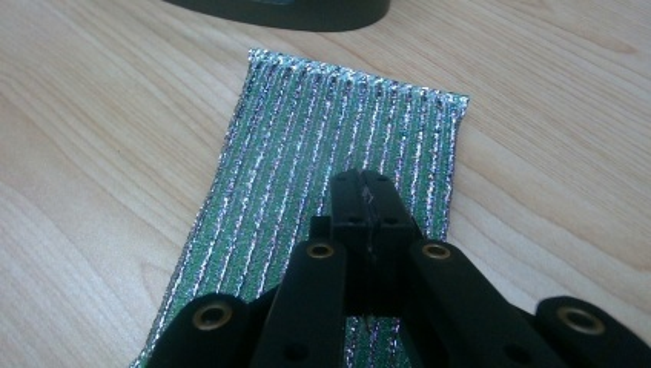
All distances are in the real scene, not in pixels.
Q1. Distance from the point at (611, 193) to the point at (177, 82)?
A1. About 19.3 centimetres, straight-line.

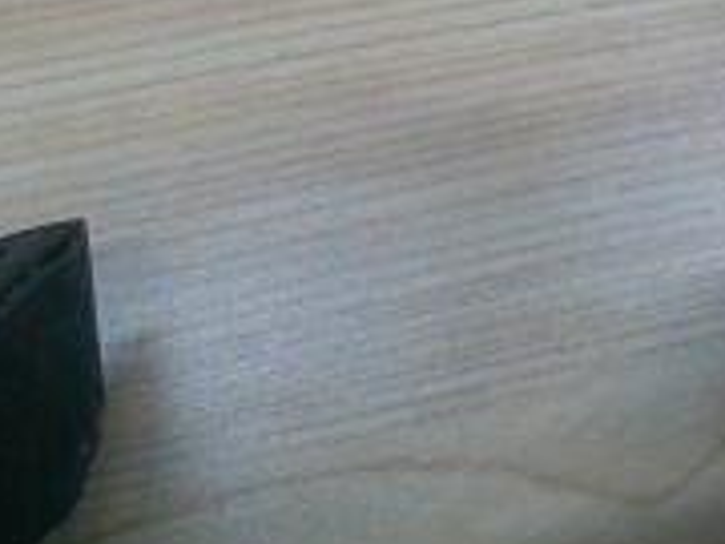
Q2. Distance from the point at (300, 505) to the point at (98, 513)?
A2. About 2.2 centimetres, straight-line.

